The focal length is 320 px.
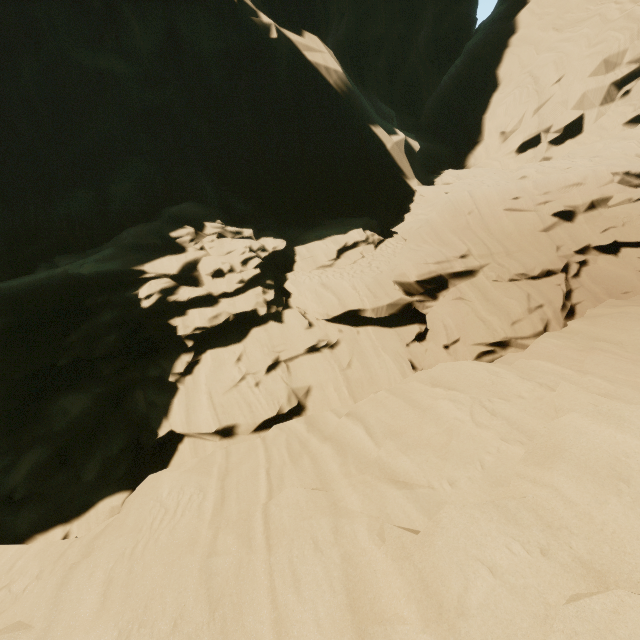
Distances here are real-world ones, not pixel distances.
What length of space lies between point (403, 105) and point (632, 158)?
1552 centimetres

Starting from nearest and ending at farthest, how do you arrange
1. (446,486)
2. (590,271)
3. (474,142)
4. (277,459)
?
(446,486) → (277,459) → (590,271) → (474,142)

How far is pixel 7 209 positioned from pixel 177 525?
52.0 ft

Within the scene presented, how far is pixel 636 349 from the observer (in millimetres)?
7586

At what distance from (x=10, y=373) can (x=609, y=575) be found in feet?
51.7

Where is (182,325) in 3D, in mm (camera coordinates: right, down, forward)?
(-5076, 203, 11812)

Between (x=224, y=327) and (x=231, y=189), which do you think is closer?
(x=224, y=327)

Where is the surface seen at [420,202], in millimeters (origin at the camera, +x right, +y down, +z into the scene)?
(5786, -6764, 18422)

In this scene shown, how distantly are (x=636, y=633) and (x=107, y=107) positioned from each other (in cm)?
2148

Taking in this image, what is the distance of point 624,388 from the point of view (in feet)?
18.5

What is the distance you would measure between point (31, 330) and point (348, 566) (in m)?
13.7

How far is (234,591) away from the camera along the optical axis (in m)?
4.33

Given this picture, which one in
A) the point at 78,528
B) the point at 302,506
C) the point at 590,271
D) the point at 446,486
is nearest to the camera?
the point at 446,486

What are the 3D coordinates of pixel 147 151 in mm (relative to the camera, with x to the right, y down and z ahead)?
(-8878, -8672, 16469)

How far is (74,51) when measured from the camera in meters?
13.3

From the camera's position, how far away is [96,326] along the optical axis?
11734 millimetres

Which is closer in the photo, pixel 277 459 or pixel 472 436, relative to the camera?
pixel 472 436

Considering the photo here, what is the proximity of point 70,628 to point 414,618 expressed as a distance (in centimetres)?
535

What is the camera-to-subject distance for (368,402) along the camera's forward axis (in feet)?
24.6

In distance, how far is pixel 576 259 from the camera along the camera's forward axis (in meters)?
14.3

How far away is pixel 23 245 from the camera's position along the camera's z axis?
13453 millimetres

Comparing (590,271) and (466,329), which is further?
(590,271)

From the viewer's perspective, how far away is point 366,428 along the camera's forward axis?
6.57 m
